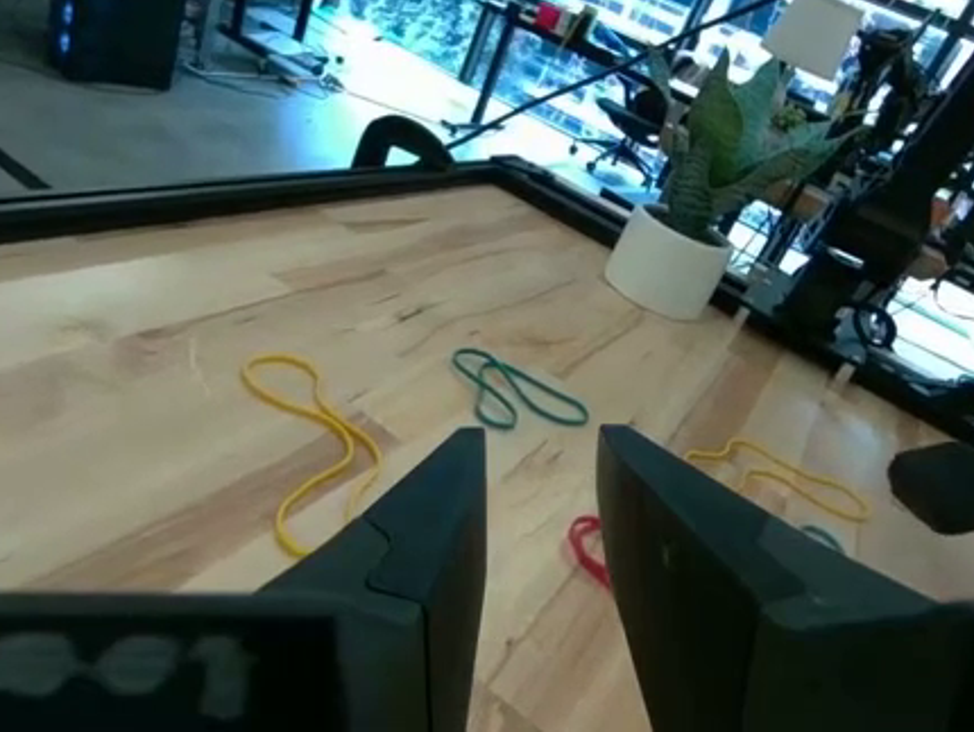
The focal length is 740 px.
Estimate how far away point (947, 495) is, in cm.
38.0
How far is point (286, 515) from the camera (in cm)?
29.3
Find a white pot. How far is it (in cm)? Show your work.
Position in the image: (667, 268)
Edge pixels: (618, 240), (713, 288)
Size in pixels = √((713 − 618)² + (288 − 240)²) = 106 px
Actual size ≈ 9.6 cm
Depth = focal length × actual size ÷ size in pixels = 740 × 9.6 ÷ 106 = 67.0 cm
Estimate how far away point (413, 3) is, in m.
4.141
